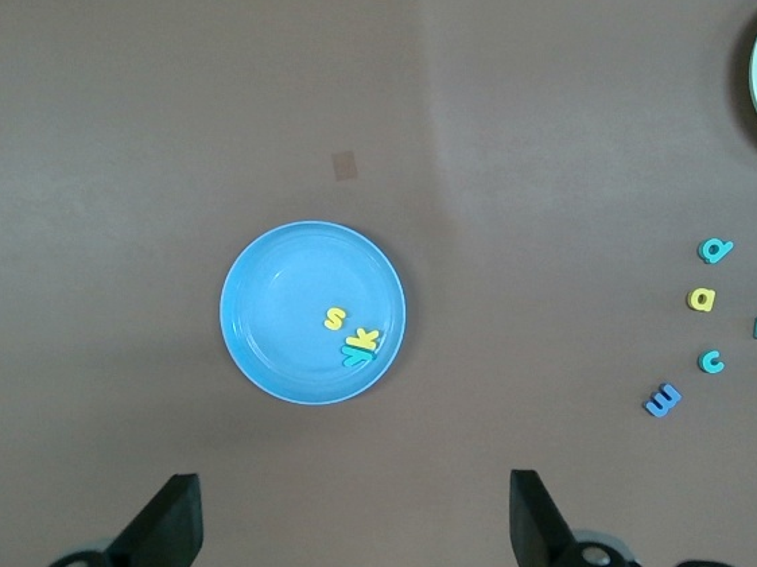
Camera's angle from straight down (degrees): 5°
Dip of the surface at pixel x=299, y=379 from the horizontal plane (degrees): 23°
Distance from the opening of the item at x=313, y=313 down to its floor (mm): 20 mm
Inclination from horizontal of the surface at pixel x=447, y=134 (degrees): 0°
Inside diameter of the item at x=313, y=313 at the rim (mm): 186 mm
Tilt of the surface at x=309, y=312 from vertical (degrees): 89°
